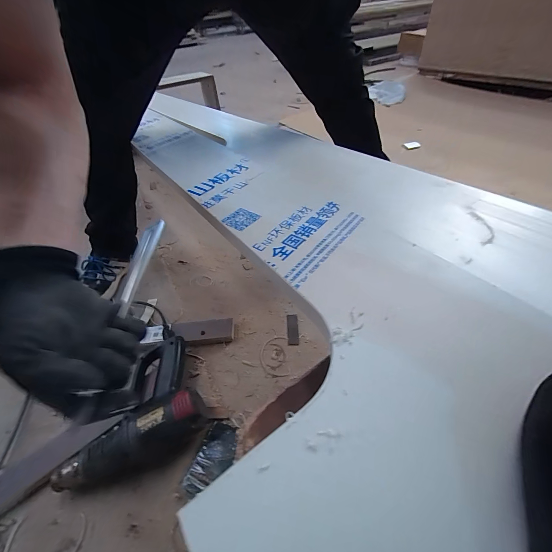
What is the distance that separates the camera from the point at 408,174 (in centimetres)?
39.5

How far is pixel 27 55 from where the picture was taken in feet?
0.719

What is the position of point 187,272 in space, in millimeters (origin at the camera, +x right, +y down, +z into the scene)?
(-241, -9, 729)

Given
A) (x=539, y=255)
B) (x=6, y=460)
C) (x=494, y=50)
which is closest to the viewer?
(x=539, y=255)

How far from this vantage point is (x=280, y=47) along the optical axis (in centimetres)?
53.9

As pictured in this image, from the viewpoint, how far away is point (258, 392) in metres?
0.488

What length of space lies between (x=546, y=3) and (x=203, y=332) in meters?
2.207

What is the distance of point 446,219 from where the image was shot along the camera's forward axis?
0.303 m

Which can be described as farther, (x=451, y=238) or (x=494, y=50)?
(x=494, y=50)

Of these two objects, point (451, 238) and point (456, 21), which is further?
point (456, 21)

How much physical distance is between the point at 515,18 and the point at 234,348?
219.5 cm

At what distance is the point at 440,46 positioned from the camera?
5.448 ft

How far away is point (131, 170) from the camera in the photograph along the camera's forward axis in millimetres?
589

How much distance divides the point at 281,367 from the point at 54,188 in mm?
435

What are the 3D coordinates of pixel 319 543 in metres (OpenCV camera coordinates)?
(0.019, 0.117, 0.117)

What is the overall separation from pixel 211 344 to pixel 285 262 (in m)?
0.386

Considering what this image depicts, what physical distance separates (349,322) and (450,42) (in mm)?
2287

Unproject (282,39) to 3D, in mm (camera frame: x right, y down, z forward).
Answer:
(13, -470, 531)

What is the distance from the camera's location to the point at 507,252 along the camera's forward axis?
0.257m

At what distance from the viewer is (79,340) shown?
0.700 feet

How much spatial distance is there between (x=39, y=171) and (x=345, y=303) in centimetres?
28.2

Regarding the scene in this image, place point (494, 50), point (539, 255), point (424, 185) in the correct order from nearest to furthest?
point (539, 255)
point (424, 185)
point (494, 50)

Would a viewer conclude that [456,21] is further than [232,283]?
Yes
